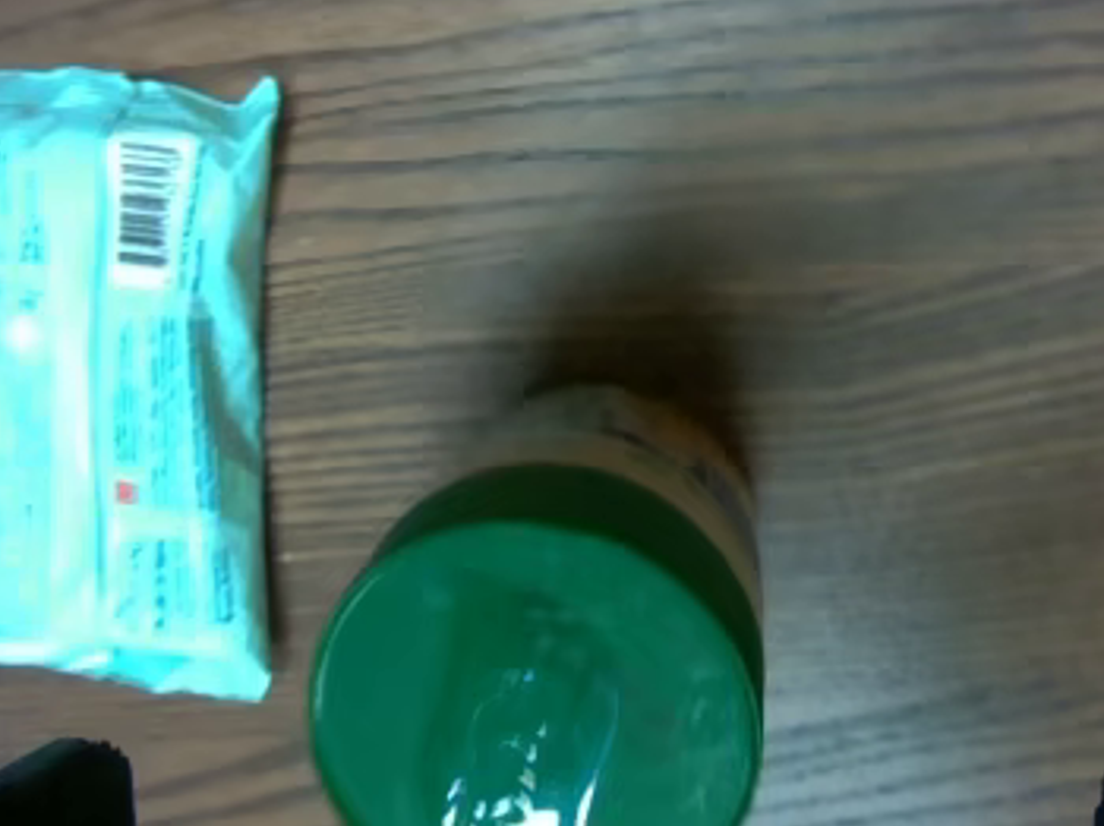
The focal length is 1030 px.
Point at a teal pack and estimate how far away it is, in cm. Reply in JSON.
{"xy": [74, 178], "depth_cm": 19.8}
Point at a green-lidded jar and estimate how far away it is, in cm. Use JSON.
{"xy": [537, 685], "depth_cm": 14.1}
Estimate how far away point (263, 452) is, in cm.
22.7
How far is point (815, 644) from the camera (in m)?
0.226
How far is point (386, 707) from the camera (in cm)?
14.5
